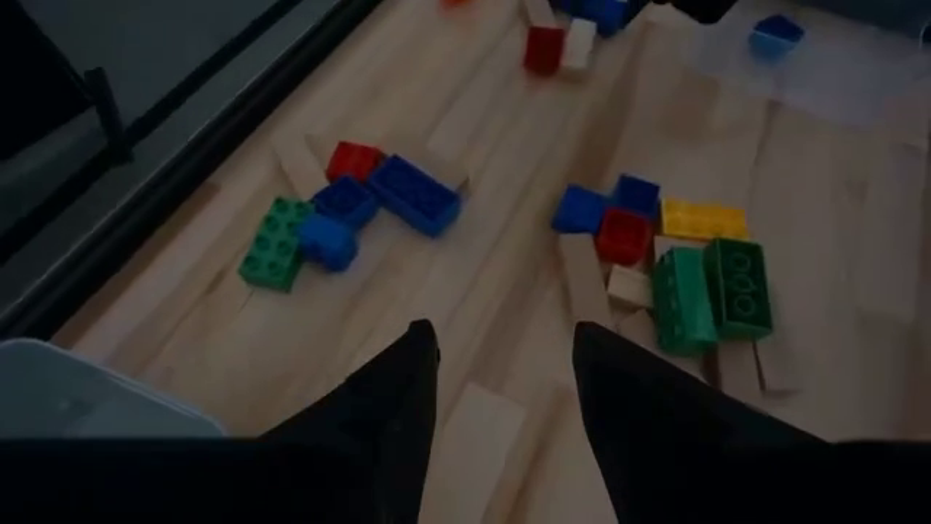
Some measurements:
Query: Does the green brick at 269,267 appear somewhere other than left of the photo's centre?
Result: no
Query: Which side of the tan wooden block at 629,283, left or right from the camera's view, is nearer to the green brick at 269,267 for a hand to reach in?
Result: left
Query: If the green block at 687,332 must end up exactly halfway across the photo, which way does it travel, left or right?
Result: left
